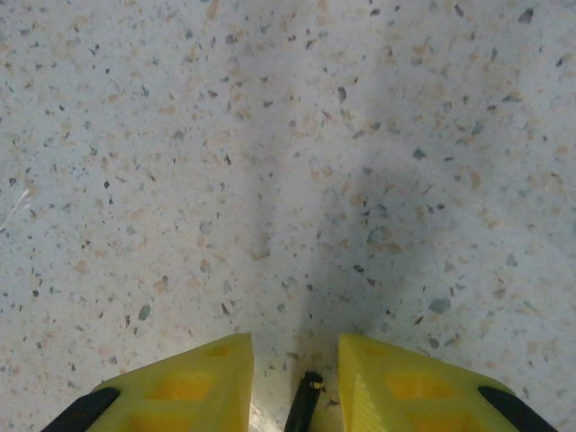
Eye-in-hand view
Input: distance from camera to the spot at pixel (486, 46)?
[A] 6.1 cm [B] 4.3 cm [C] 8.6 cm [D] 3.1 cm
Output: C
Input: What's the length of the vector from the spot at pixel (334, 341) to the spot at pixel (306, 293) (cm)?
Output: 1.5 cm.
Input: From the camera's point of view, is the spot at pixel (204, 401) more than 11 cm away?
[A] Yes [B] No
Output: B
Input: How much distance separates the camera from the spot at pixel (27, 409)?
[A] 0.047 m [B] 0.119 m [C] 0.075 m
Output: B
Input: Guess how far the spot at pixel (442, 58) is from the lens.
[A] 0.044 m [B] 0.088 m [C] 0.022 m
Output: B
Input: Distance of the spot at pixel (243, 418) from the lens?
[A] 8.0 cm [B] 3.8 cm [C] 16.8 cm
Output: A
